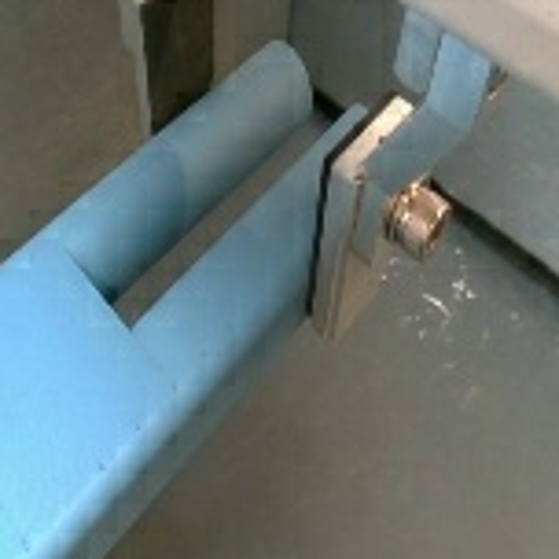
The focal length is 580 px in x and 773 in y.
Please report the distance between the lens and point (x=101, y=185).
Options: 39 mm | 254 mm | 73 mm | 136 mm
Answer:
136 mm
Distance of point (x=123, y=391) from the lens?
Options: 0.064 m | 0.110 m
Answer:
0.110 m
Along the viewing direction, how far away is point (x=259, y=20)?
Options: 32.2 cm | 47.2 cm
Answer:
32.2 cm
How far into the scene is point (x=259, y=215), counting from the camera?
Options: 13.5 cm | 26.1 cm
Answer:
13.5 cm
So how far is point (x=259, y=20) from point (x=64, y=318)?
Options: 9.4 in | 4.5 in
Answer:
9.4 in
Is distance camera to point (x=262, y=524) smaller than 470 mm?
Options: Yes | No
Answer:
Yes
